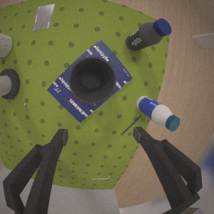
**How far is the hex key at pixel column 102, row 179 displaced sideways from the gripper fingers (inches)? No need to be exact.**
1 in to the right

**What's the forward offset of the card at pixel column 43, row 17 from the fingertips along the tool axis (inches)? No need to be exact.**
5 in

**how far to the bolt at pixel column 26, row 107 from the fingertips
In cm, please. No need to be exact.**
24 cm

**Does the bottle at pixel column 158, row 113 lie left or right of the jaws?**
Right

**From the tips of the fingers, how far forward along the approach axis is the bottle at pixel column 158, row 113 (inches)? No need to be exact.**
2 in

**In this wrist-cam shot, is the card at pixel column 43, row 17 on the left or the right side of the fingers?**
Left

